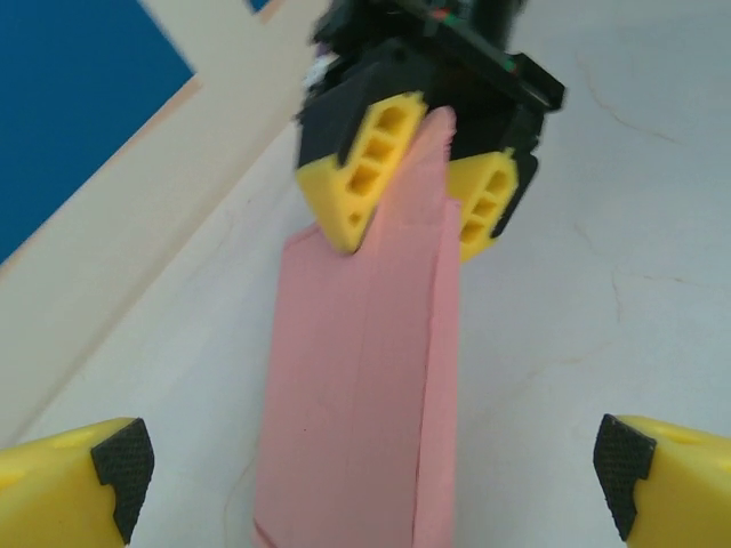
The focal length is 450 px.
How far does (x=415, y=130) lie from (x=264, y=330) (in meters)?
0.281

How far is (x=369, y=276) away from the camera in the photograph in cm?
17.1

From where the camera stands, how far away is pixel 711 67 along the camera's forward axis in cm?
36.2

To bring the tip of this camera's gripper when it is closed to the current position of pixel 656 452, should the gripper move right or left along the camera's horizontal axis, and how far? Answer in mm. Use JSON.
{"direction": "right", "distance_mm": 47}

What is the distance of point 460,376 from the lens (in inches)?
11.65

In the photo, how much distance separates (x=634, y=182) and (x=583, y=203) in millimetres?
38

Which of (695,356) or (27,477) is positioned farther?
(695,356)

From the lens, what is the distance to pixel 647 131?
1.149 feet

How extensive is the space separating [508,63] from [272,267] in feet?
1.075

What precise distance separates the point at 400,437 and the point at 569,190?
11.10 inches

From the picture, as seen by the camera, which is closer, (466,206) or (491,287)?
(466,206)

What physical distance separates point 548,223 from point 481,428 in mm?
164

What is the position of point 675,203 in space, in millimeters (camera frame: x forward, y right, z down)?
(303, 211, -47)

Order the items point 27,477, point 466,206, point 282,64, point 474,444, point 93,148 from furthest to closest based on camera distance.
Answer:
1. point 282,64
2. point 93,148
3. point 474,444
4. point 466,206
5. point 27,477

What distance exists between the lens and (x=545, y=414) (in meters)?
0.258

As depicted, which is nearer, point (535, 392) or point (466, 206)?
point (466, 206)

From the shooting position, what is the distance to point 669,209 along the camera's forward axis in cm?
30.1

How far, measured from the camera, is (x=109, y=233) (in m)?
0.501

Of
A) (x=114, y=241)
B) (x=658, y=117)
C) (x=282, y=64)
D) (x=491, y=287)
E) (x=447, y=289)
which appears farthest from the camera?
(x=282, y=64)

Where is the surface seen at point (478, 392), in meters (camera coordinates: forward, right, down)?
(0.284, 0.071, 0.075)

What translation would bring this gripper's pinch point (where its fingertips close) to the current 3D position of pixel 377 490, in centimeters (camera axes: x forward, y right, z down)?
(5.0, 0.2, 3.5)

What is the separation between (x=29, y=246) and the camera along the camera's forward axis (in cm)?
44.6

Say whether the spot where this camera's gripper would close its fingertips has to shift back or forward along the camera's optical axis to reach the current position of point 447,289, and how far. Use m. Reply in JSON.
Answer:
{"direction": "forward", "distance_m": 0.053}

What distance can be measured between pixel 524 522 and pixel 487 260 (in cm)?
17.9

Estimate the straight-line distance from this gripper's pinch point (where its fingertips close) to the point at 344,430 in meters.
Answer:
0.075

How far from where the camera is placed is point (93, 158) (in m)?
0.477

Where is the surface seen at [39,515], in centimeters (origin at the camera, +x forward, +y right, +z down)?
(6.4, -4.7, 3.5)
